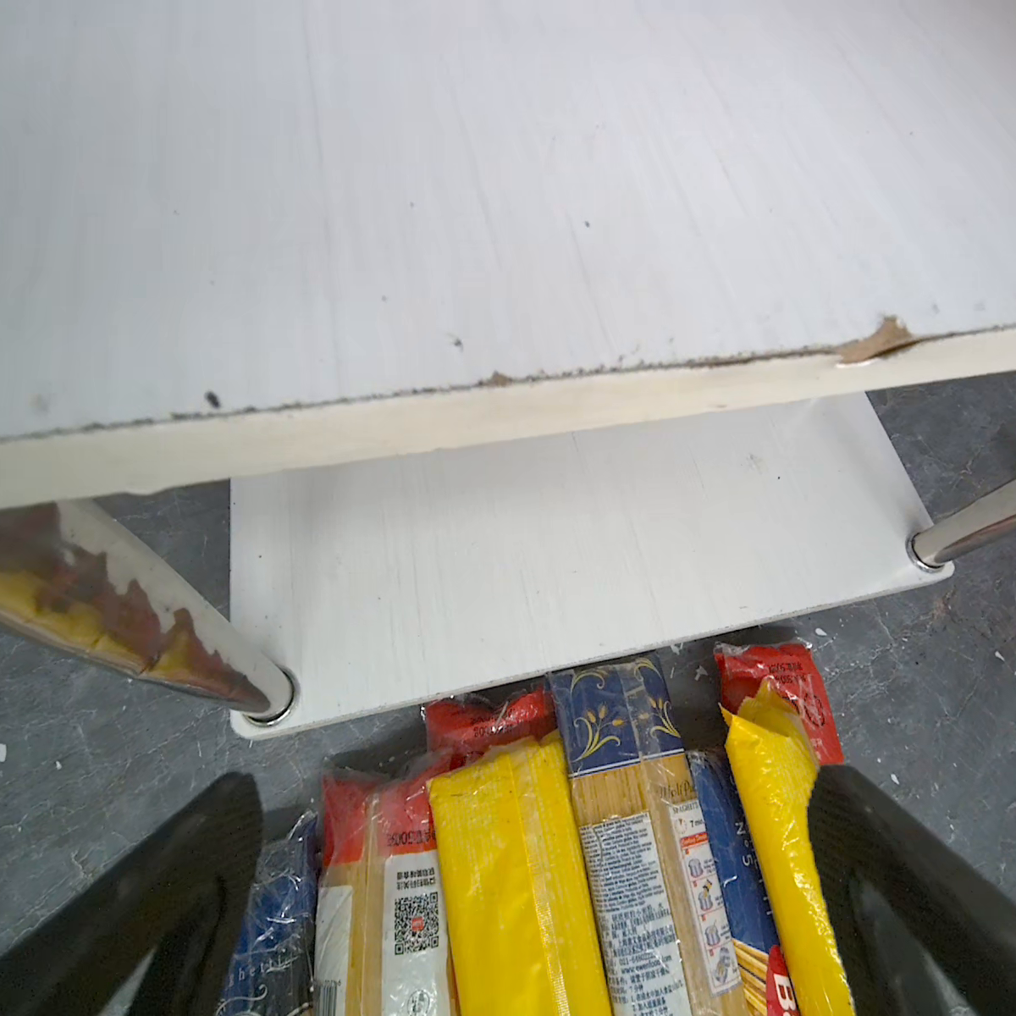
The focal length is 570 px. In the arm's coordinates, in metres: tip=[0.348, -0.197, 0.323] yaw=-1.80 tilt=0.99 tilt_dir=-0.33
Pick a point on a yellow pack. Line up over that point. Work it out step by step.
Yellow pack: pixel (525, 950)
Spot straight below the gripper: (464, 825)
Error right in the picture ≈ 0.035 m
Error up in the picture ≈ -0.051 m
Picture right, in the arm's axes = (cos(yaw), sin(yaw)) = (cos(-1.80), sin(-1.80)) = (-0.227, -0.974)
Picture up, in the arm's axes = (-sin(yaw), cos(yaw)) = (0.974, -0.227)
Move = error right × picture right + error up × picture up = 0.035 × (-0.227, -0.974) + (-0.051) × (0.974, -0.227) = (-0.058, -0.023) m
New position = tip + move = (0.348, -0.197) + (-0.058, -0.023) = (0.290, -0.220) m
Length of the move = √((-0.058)² + (-0.023)²) = 0.062 m
Already lined up (within 0.02 m)? 0.062 ≥ 0.02, so no
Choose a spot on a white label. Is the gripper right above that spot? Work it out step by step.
White label: pixel (621, 848)
Spot straight below the gripper: (464, 825)
Error right in the picture ≈ 0.085 m
Error up in the picture ≈ -0.011 m
Picture right, in the arm's axes = (cos(yaw), sin(yaw)) = (cos(-1.80), sin(-1.80)) = (-0.227, -0.974)
Picture up, in the arm's axes = (-sin(yaw), cos(yaw)) = (0.974, -0.227)
Move = error right × picture right + error up × picture up = 0.085 × (-0.227, -0.974) + (-0.011) × (0.974, -0.227) = (-0.030, -0.080) m
New position = tip + move = (0.348, -0.197) + (-0.030, -0.080) = (0.318, -0.277) m
Length of the move = √((-0.030)² + (-0.080)²) = 0.085 m
Lined up (within 0.02 m)? 0.085 ≥ 0.02, so no
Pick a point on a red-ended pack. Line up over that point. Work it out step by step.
Red-ended pack: pixel (751, 665)
Spot straight below the gripper: (464, 825)
Error right in the picture ≈ 0.198 m
Error up in the picture ≈ 0.091 m
Picture right, in the arm's axes = (cos(yaw), sin(yaw)) = (cos(-1.80), sin(-1.80)) = (-0.227, -0.974)
Picture up, in the arm's axes = (-sin(yaw), cos(yaw)) = (0.974, -0.227)
Move = error right × picture right + error up × picture up = 0.198 × (-0.227, -0.974) + 0.091 × (0.974, -0.227) = (0.044, -0.214) m
New position = tip + move = (0.348, -0.197) + (0.044, -0.214) = (0.392, -0.411) m
Length of the move = √(0.044² + (-0.214)²) = 0.218 m
Already lined up (within 0.02 m)? 0.218 ≥ 0.02, so no
